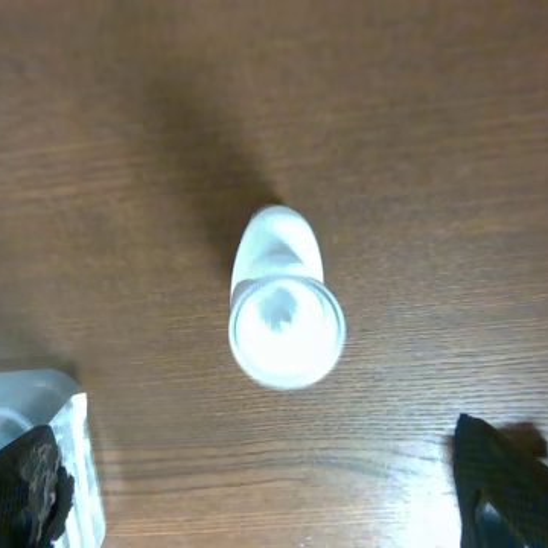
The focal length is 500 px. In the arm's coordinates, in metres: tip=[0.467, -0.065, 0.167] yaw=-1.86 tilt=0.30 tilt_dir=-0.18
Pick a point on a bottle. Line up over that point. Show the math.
Bottle: at (286, 326)
Where the gripper would land: (248, 295)
Offset right in the image ≈ 0.012 m
Offset up in the image ≈ 0.015 m (measured in the arm's xy plane; from this camera angle, the point appears below the landing spot)
Image right, in the arm's axes = (cos(yaw), sin(yaw)) = (cos(-1.86), sin(-1.86)) = (-0.285, -0.958)
Image up, in the arm's axes = (-sin(yaw), cos(yaw)) = (0.958, -0.285)
Move = offset right · image right + offset up · image up = 0.012 · (-0.285, -0.958) + 0.015 · (0.958, -0.285) = (0.011, -0.016) m
Goal = tip + move = (0.467, -0.065) + (0.011, -0.016) = (0.478, -0.081) m
Distance to move = √(0.011² + (-0.016)²) = 0.019 m
Lined up before the move (within 0.02 m)? 0.019 < 0.02, so yes
